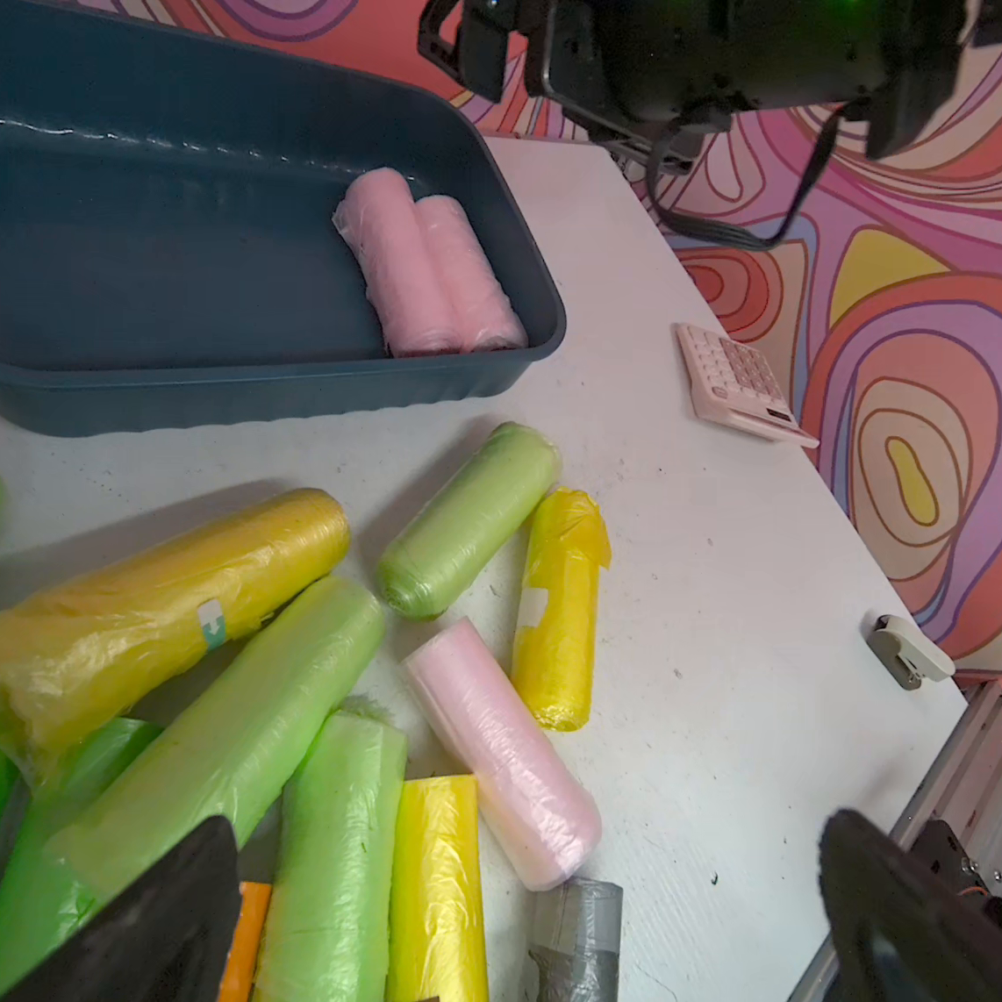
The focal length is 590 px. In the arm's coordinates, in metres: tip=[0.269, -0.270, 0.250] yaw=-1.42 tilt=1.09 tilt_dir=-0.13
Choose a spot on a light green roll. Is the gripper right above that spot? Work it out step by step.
Light green roll: pixel (218, 765)
Spot straight below the gripper: (303, 885)
Offset right in the picture ≈ -0.042 m
Offset up in the picture ≈ 0.037 m
Picture right, in the arm's axes = (cos(yaw), sin(yaw)) = (cos(-1.42), sin(-1.42)) = (0.150, -0.989)
Picture up, in the arm's axes = (-sin(yaw), cos(yaw)) = (0.989, 0.150)
Move = offset right × picture right + offset up × picture up = -0.042 × (0.150, -0.989) + 0.037 × (0.989, 0.150) = (0.030, 0.047) m
Target = tip + move = (0.269, -0.270) + (0.030, 0.047) = (0.299, -0.223) m
Distance to move = √(0.030² + 0.047²) = 0.056 m
Lined up (within 0.02 m)? 0.056 ≥ 0.02, so no
